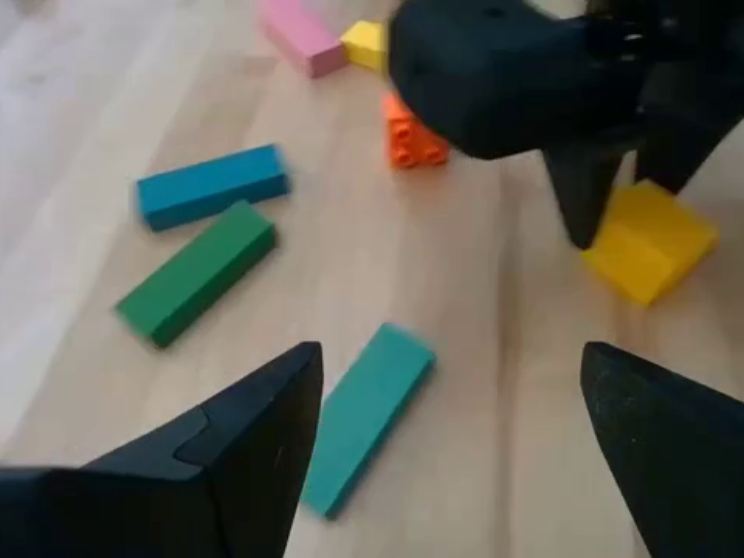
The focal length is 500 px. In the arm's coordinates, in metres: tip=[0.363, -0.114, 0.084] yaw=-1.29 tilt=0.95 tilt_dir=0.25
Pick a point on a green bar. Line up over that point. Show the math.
Green bar: at (189, 281)
Where the gripper would land: (424, 475)
Error right in the picture ~ -0.100 m
Error up in the picture ~ 0.077 m
Picture right, in the arm's axes = (cos(yaw), sin(yaw)) = (cos(-1.29), sin(-1.29)) = (0.277, -0.961)
Picture up, in the arm's axes = (-sin(yaw), cos(yaw)) = (0.961, 0.277)
Move = error right * picture right + error up * picture up = -0.100 * (0.277, -0.961) + 0.077 * (0.961, 0.277) = (0.046, 0.117) m
Target = tip + move = (0.363, -0.114) + (0.046, 0.117) = (0.409, 0.003) m
Length of the move = sqrt(0.046**2 + 0.117**2) = 0.126 m
Lined up before moving (within 0.02 m)? 0.126 >= 0.02, so no
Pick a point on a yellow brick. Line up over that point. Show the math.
Yellow brick: at (654, 239)
Where the gripper would land: (424, 475)
Error right in the picture ~ 0.092 m
Error up in the picture ~ 0.080 m
Picture right, in the arm's axes = (cos(yaw), sin(yaw)) = (cos(-1.29), sin(-1.29)) = (0.277, -0.961)
Picture up, in the arm's axes = (-sin(yaw), cos(yaw)) = (0.961, 0.277)
Move = error right * picture right + error up * picture up = 0.092 * (0.277, -0.961) + 0.080 * (0.961, 0.277) = (0.102, -0.066) m
Target = tip + move = (0.363, -0.114) + (0.102, -0.066) = (0.465, -0.180) m
Length of the move = sqrt(0.102**2 + (-0.066)**2) = 0.121 m
Lined up before moving (within 0.02 m)? 0.121 >= 0.02, so no
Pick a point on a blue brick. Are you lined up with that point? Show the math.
Blue brick: at (186, 194)
Where the gripper would land: (424, 475)
Error right in the picture ~ -0.111 m
Error up in the picture ~ 0.126 m
Picture right, in the arm's axes = (cos(yaw), sin(yaw)) = (cos(-1.29), sin(-1.29)) = (0.277, -0.961)
Picture up, in the arm's axes = (-sin(yaw), cos(yaw)) = (0.961, 0.277)
Move = error right * picture right + error up * picture up = -0.111 * (0.277, -0.961) + 0.126 * (0.961, 0.277) = (0.090, 0.142) m
Target = tip + move = (0.363, -0.114) + (0.090, 0.142) = (0.453, 0.028) m
Length of the move = sqrt(0.090**2 + 0.142**2) = 0.168 m
Lined up (within 0.02 m)? 0.168 >= 0.02, so no
